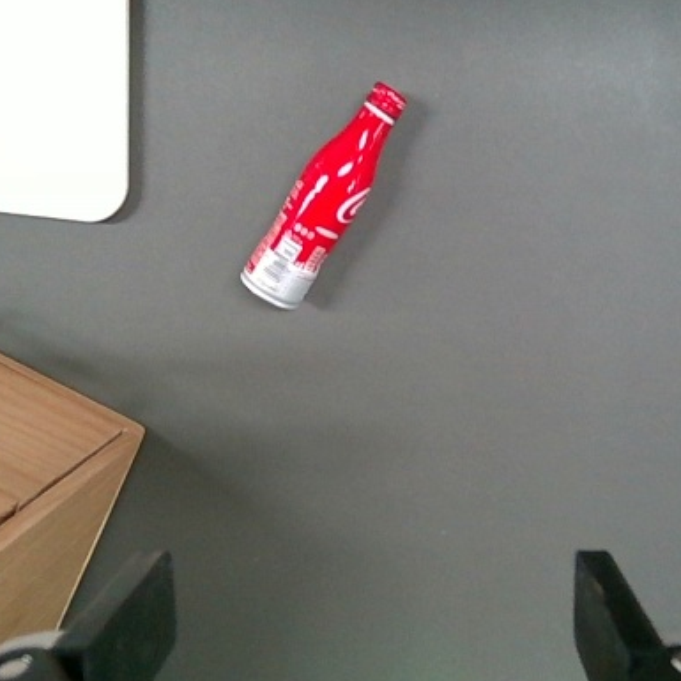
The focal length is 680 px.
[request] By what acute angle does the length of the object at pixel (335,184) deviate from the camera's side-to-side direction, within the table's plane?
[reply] 58°
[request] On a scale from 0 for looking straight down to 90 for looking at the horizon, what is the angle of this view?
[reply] 17°
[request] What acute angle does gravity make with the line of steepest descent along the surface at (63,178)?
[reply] 90°
